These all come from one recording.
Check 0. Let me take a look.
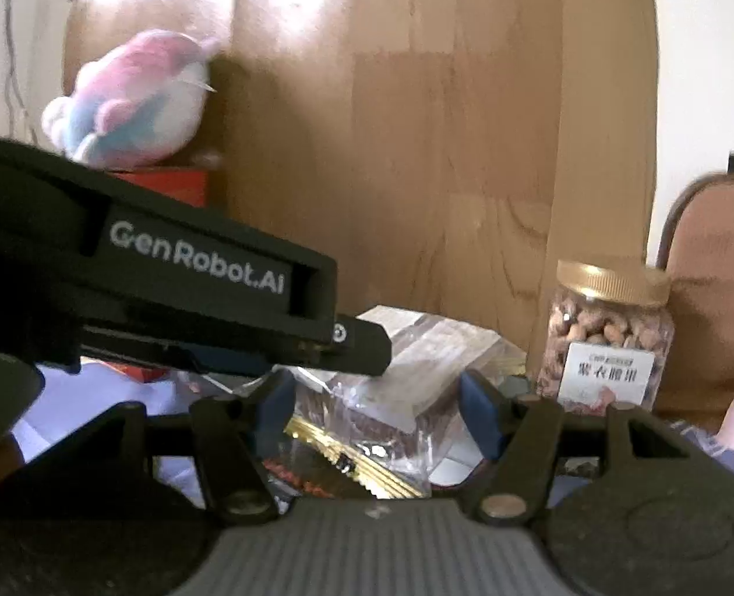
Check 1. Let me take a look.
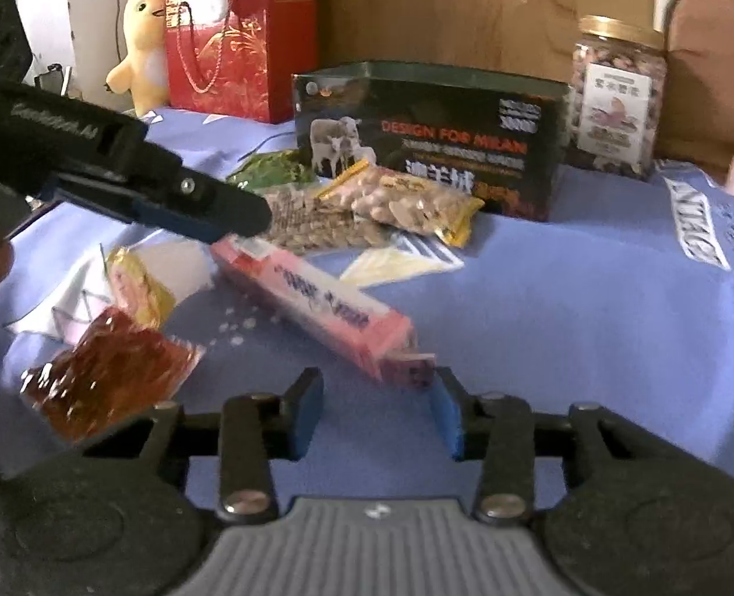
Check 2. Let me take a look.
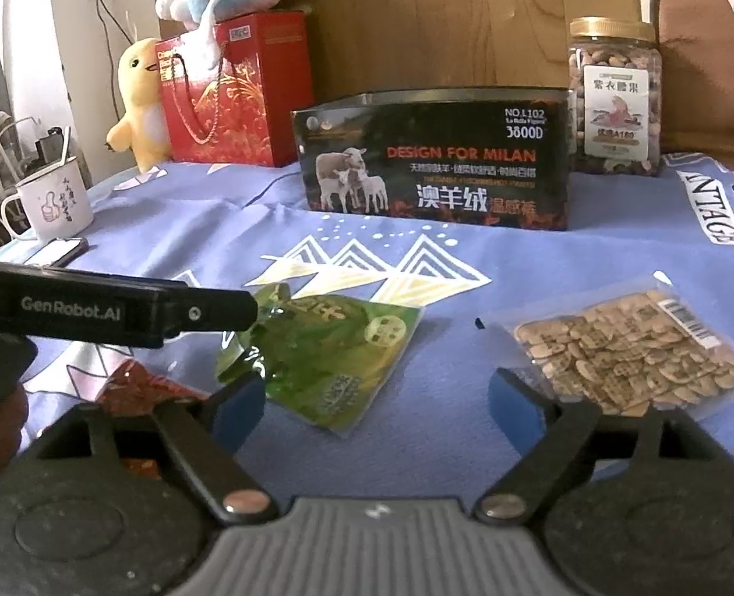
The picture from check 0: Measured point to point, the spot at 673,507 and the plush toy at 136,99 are 40 cm apart.
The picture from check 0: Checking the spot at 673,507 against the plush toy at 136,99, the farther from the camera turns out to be the plush toy at 136,99.
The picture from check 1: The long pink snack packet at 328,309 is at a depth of 18 cm.
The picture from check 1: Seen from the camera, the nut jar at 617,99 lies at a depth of 32 cm.
